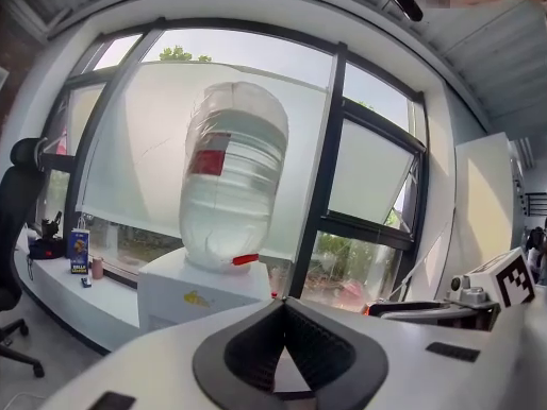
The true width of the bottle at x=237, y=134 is twenty-three centimetres.
